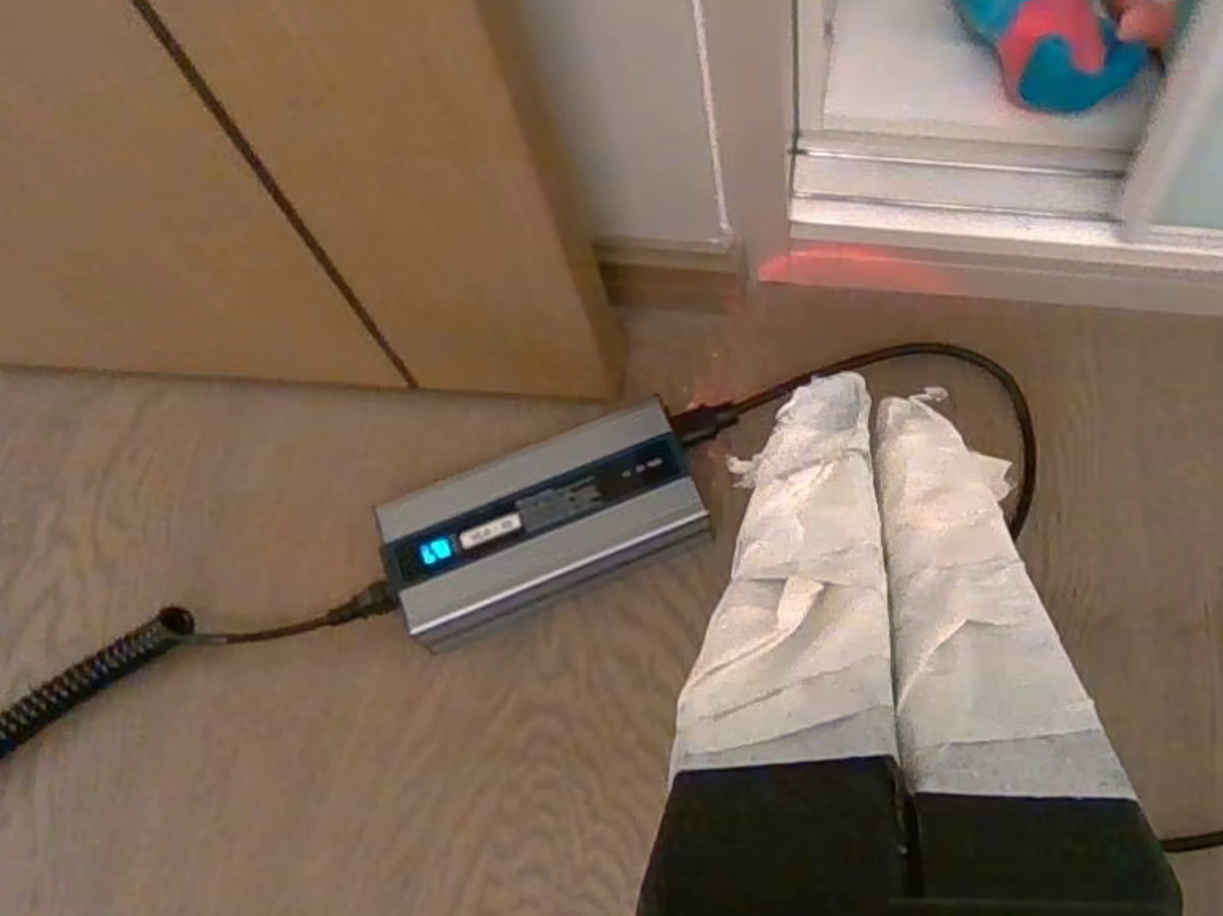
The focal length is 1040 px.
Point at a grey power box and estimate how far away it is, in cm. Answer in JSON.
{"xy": [544, 520], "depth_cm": 72.7}
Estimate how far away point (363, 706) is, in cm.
72.6
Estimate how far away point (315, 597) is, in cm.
76.2
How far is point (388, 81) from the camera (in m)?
0.507
